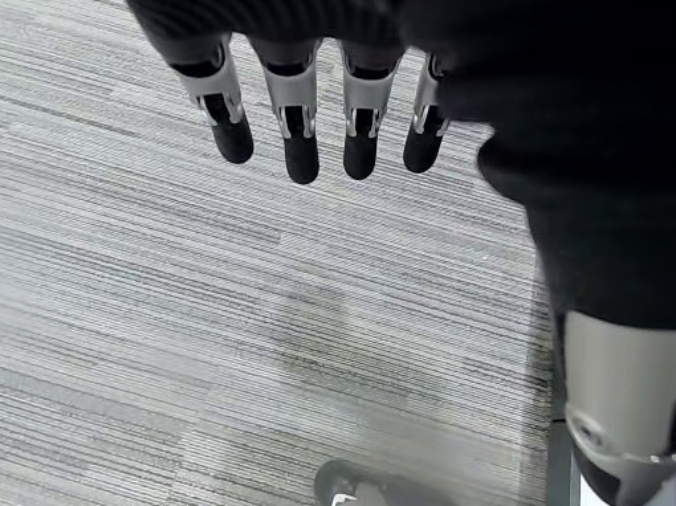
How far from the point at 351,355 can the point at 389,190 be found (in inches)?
10.40

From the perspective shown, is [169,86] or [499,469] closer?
[499,469]

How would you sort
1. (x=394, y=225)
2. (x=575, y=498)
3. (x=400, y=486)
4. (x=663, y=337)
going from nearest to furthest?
(x=663, y=337)
(x=575, y=498)
(x=400, y=486)
(x=394, y=225)

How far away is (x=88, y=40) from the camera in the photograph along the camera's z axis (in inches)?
28.64

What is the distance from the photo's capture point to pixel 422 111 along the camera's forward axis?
160mm

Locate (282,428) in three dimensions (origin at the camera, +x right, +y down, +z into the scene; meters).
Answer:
(-0.070, 0.224, 0.530)

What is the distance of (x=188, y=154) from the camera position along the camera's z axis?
2.145 feet

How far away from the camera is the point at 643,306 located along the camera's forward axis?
6.1cm

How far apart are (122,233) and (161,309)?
0.427 feet

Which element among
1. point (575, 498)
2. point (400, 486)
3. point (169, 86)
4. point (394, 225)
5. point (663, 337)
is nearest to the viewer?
point (663, 337)

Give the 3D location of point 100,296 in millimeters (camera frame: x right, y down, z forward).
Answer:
(-323, 59, 571)

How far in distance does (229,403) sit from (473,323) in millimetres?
350

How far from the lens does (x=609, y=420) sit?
7.3 cm

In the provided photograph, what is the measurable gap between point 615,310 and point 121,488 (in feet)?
1.944

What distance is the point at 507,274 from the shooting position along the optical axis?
2.040 feet

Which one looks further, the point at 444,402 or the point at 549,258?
the point at 444,402

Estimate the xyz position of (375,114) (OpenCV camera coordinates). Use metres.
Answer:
(0.015, -0.056, 0.166)

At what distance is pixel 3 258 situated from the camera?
582mm

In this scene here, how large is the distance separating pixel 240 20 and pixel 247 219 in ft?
1.804

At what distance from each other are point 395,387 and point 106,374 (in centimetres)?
37.4

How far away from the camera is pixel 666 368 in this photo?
6.3 centimetres

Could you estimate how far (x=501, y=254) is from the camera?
0.632m

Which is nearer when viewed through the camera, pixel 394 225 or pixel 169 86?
pixel 394 225
